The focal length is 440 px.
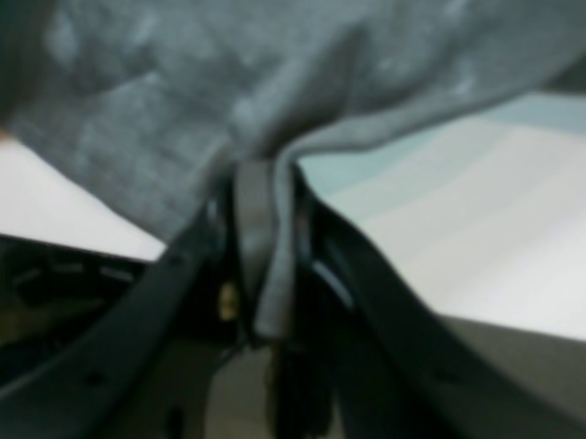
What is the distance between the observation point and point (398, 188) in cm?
10.7

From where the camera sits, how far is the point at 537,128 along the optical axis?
0.322ft

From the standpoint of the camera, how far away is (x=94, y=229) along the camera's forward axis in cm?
13.8

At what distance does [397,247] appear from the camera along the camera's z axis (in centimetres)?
10.9

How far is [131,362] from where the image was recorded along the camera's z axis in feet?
0.197

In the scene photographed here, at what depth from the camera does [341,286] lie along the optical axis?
8.1 cm

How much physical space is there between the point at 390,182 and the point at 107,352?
0.072m

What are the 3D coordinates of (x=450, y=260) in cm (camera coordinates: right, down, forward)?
(3.7, 1.0, 10.6)

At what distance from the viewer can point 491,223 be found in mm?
103

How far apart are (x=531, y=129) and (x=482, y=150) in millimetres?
11

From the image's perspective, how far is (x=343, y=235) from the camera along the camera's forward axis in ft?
0.296

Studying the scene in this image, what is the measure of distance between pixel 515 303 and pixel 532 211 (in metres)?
0.021

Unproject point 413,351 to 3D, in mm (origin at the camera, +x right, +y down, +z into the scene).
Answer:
(17, 19, 64)

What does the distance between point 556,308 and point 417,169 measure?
1.74 inches

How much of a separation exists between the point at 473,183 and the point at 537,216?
0.051 feet

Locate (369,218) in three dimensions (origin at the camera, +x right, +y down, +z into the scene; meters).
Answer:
(0.019, 0.000, 0.109)

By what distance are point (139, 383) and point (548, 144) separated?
0.094 m

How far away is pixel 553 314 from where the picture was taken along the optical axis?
101 millimetres
